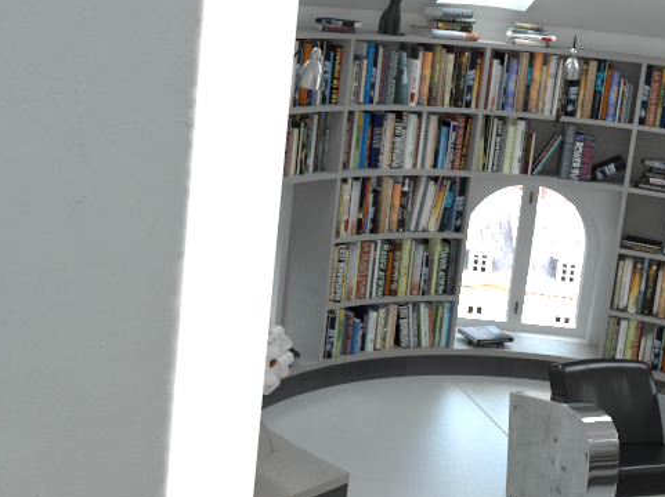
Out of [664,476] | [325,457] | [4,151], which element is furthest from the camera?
[325,457]

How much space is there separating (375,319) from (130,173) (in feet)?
17.4

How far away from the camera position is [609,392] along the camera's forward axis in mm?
5754

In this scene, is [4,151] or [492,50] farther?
[492,50]

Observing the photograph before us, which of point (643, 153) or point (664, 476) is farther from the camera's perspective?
point (643, 153)

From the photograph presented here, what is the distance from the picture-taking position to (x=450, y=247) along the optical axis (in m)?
7.42

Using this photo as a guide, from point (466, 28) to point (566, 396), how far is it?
2419 mm

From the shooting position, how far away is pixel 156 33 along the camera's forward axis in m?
2.01

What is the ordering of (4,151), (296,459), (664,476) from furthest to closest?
(664,476)
(296,459)
(4,151)

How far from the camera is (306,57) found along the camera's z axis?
6.44m

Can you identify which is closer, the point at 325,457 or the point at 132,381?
the point at 132,381

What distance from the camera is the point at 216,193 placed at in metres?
2.11

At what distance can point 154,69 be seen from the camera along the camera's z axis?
203cm

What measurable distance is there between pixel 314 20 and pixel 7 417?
503cm

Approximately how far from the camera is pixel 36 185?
2028 millimetres

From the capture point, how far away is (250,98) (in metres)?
2.08

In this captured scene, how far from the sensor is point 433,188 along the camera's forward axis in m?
7.26

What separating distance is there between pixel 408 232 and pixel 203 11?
208 inches

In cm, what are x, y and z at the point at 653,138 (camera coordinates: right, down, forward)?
(198, -68, 751)

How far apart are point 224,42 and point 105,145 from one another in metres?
0.26

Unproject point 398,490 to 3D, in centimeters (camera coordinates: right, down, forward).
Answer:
(32, 116, 589)

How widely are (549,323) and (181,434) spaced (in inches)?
834

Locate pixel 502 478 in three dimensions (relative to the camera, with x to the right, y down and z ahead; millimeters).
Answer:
(852, 1152, 6151)
